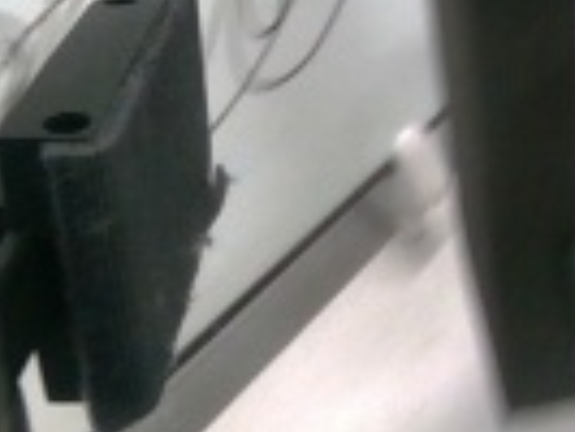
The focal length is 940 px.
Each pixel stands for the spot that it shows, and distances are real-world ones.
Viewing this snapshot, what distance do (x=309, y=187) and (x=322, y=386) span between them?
0.051 metres

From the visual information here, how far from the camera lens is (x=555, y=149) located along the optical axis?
136 mm

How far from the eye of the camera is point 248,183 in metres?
0.220

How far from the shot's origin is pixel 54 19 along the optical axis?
18.7 centimetres

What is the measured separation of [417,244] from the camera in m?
0.271

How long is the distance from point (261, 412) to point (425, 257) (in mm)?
66

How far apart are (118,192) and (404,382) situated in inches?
6.81

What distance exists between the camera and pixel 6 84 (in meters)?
0.182

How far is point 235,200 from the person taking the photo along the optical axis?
0.218m

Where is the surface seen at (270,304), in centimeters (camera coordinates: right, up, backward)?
(-0.4, -2.3, -25.4)

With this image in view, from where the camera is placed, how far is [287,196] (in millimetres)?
228

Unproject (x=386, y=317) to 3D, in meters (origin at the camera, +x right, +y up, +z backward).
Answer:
(0.028, -0.027, -0.256)

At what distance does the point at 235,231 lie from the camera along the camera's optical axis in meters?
0.218

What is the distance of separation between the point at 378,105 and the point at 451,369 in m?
0.072

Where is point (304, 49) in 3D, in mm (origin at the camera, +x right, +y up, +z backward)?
(5, 41, -228)

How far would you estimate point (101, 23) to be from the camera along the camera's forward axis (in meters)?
0.101
